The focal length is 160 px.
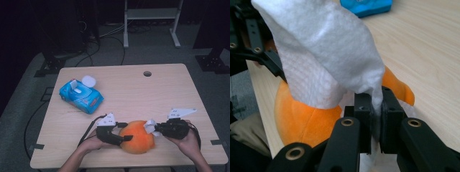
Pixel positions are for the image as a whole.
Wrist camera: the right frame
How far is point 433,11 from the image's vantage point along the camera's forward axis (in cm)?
30.5

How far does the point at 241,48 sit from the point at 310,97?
3.94 inches

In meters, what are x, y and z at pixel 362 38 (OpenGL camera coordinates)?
(0.009, 0.025, -0.083)

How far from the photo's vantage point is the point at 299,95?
116 millimetres

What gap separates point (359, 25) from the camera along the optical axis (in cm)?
8.3

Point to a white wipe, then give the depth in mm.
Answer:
(326, 61), 81 mm

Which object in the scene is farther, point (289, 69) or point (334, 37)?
point (289, 69)

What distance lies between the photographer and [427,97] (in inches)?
7.73

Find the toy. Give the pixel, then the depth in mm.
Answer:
(301, 118), 120 mm

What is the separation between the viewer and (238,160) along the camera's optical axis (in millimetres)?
281

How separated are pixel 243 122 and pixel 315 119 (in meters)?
0.340

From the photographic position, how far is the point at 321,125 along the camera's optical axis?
116 millimetres

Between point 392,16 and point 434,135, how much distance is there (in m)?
0.330

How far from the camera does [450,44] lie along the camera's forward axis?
0.786 feet

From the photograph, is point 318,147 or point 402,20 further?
point 402,20

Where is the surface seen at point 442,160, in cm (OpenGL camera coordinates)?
(3.0, -2.3, -4.6)

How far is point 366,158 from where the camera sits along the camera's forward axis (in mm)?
87

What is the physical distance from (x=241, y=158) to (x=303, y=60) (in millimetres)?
284

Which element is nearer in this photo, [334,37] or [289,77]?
[334,37]
